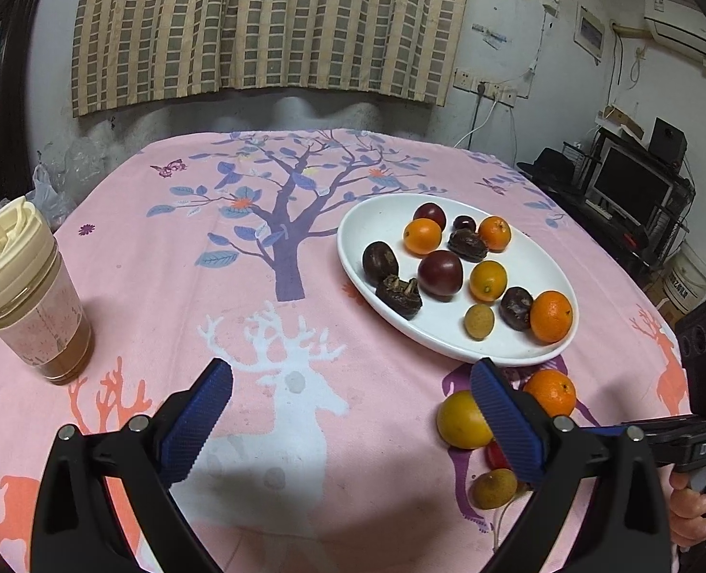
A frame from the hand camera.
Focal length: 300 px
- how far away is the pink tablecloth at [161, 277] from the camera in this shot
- Roughly 232 mm from the viewpoint.
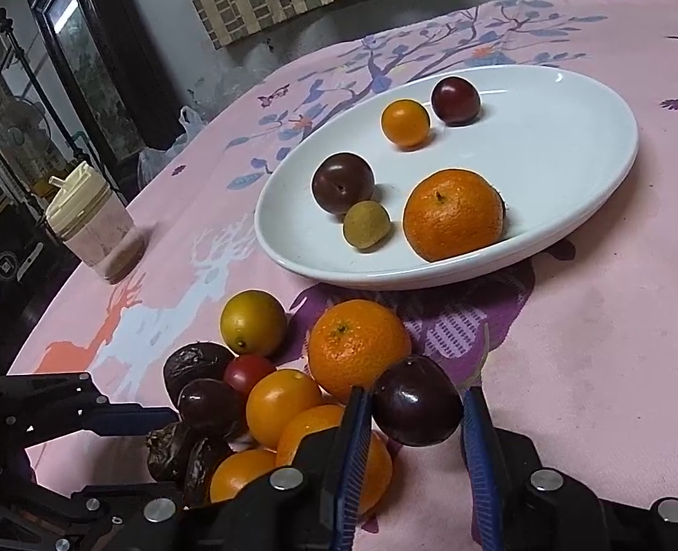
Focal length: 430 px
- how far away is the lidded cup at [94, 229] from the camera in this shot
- Roughly 401 mm from the viewpoint.
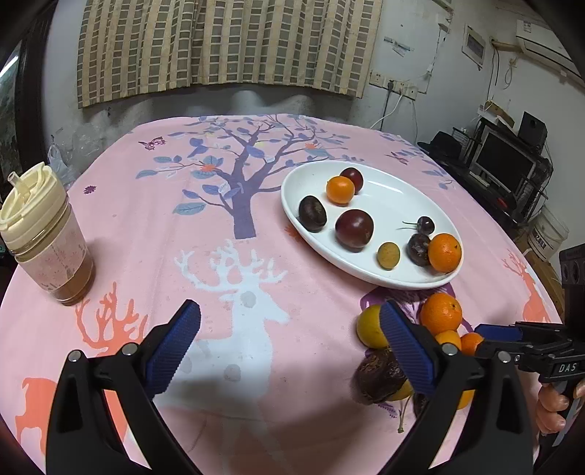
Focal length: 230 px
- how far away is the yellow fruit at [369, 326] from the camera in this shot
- Roughly 156 mm from the viewpoint.
